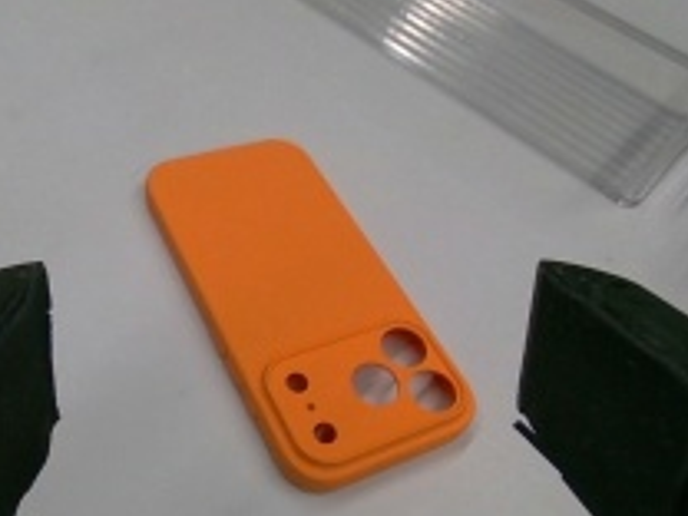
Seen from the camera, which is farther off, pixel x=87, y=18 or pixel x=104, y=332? pixel x=87, y=18
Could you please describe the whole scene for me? An orange phone case lies with its outer back facing up on a plain, pale surface, showing a raised camera section with several round holes. A clear, ribbed plastic item sits in the upper right corner. Dark gripper fingers are visible at the left and right edges.
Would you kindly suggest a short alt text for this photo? An orange phone case on a pale surface between two dark gripper fingers.
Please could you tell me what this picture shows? The picture shows an orange phone case with camera cutouts on a light surface, with a clear ribbed plastic item nearby and dark gripper fingers at the sides.
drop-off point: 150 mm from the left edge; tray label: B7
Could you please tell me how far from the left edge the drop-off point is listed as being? The drop-off point is listed as 150 mm from the left edge.
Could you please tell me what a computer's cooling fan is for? A cooling fan moves air through the computer to keep its parts from overheating.
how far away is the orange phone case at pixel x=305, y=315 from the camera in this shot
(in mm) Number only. 262
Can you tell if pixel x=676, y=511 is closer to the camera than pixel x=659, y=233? Yes
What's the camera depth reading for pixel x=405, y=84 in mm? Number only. 392
